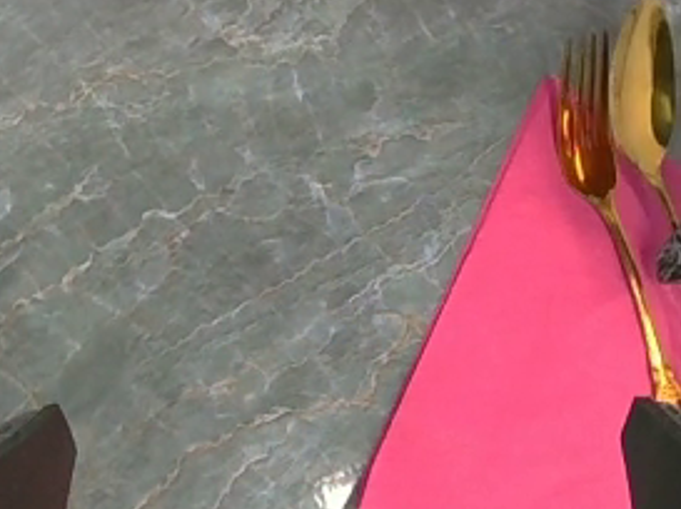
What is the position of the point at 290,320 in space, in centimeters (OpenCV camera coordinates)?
(-1.8, 2.5, 36.0)

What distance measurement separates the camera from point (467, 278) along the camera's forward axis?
1.264 ft

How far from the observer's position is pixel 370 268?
1.228 ft

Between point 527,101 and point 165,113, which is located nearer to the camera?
point 165,113

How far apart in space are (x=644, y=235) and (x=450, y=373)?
0.357 ft

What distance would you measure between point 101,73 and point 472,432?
0.630ft

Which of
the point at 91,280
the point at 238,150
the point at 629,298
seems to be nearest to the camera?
the point at 91,280

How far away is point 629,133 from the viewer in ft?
1.287

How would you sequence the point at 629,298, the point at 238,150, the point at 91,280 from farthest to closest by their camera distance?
the point at 629,298 > the point at 238,150 > the point at 91,280

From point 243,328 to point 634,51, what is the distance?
18.9 centimetres

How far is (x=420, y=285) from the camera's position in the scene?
0.379m

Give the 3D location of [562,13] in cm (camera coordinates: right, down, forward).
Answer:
(9.6, -10.4, 42.8)

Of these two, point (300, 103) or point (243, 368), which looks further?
point (300, 103)

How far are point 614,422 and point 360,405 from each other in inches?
4.23

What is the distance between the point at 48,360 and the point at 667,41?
0.886 ft

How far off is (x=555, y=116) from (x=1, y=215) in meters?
0.224

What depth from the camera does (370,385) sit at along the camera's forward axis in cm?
36.3

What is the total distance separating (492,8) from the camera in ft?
1.372

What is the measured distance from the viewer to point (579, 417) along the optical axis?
385mm

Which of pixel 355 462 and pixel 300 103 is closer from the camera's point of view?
pixel 355 462

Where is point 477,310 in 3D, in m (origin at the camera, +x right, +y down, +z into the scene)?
(0.054, 0.022, 0.383)

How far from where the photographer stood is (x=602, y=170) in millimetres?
408

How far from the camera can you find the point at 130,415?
33.5cm
